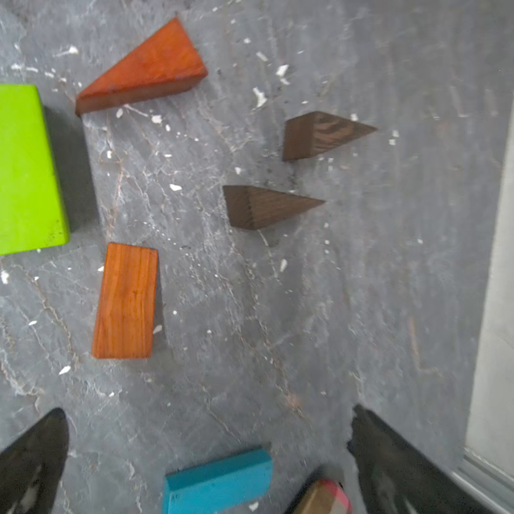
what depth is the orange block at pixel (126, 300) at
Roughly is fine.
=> about 158 mm
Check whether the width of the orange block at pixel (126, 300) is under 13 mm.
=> no
